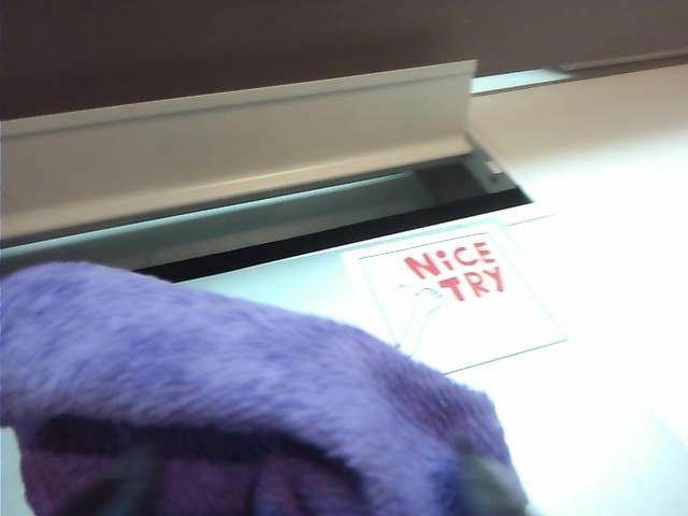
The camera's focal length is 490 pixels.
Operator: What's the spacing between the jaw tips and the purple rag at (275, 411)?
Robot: 11 mm
